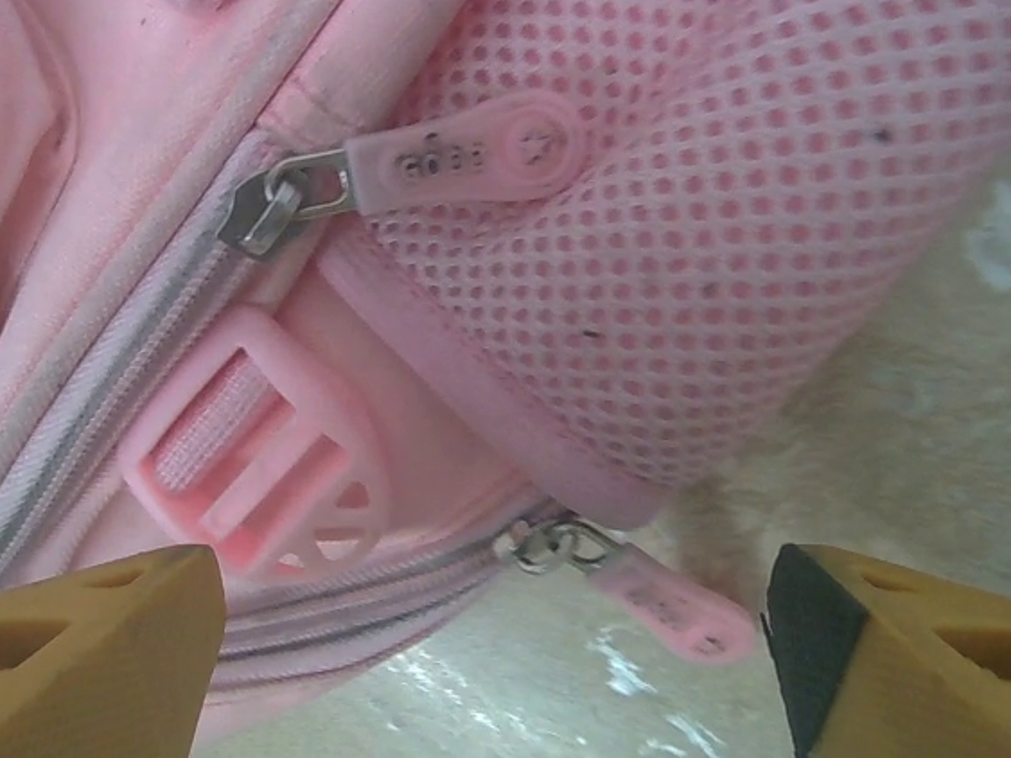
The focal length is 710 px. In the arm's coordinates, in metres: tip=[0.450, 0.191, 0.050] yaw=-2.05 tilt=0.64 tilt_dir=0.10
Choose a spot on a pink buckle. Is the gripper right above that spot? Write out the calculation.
Pink buckle: at (255, 471)
Spot straight below the gripper: (534, 551)
Offset right in the image ≈ -0.033 m
Offset up in the image ≈ 0.013 m
Image right, in the arm's axes = (cos(yaw), sin(yaw)) = (cos(-2.05), sin(-2.05)) = (-0.461, -0.887)
Image up, in the arm's axes = (-sin(yaw), cos(yaw)) = (0.887, -0.461)
Move = offset right · image right + offset up · image up = -0.033 · (-0.461, -0.887) + 0.013 · (0.887, -0.461) = (0.027, 0.023) m
Goal = tip + move = (0.450, 0.191) + (0.027, 0.023) = (0.477, 0.214) m
Distance to move = √(0.027² + 0.023²) = 0.035 m
Lined up (within 0.02 m)? 0.035 ≥ 0.02, so no
